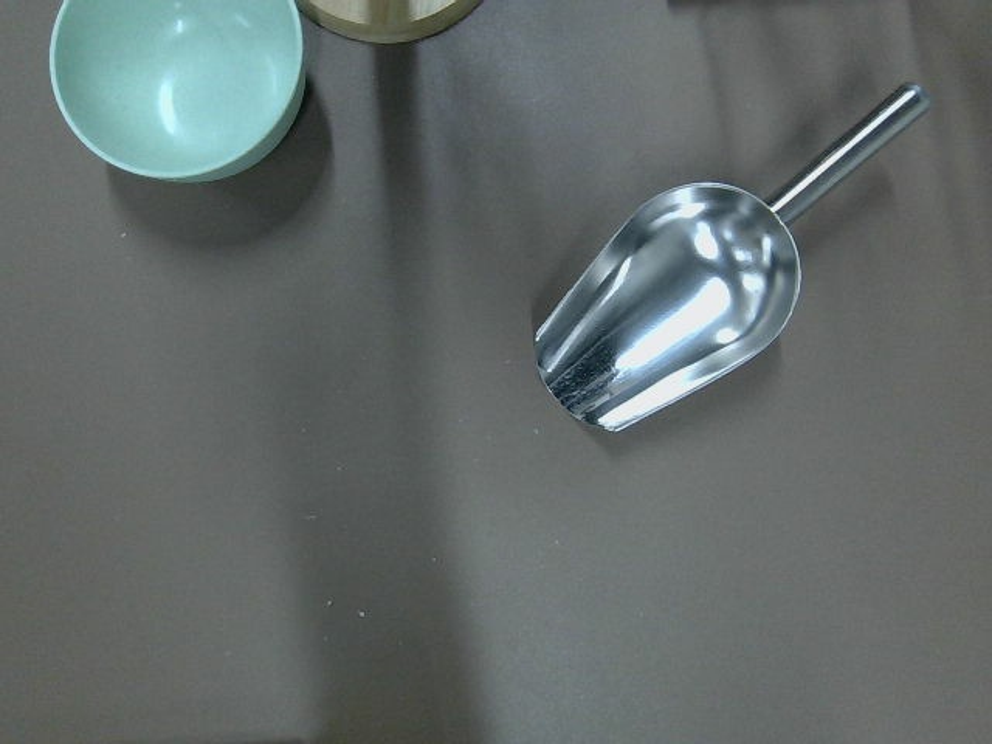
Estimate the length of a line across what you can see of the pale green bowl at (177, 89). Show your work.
True span ~ 13.0 cm
Opposite edges: (55, 90), (303, 90)
Span in the image = 303 - 55 = 248 px
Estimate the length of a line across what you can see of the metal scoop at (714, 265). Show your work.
True span ~ 20.5 cm
Opposite edges: (569, 411), (849, 130)
Span in the image = sqrt((849 - 569)**2 + (411 - 130)**2) = 397 px
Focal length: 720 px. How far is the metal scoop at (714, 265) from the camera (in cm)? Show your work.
Depth = focal length * true span / span in the image = 720 * 20.5 / 397 = 37.2 cm
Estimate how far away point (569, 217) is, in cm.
41.5
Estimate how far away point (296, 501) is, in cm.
41.1
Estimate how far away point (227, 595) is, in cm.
40.9
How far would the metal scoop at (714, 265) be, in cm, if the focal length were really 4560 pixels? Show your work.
Depth = focal length * true span / span in the image = 4560 * 20.5 / 397 = 235.5 cm
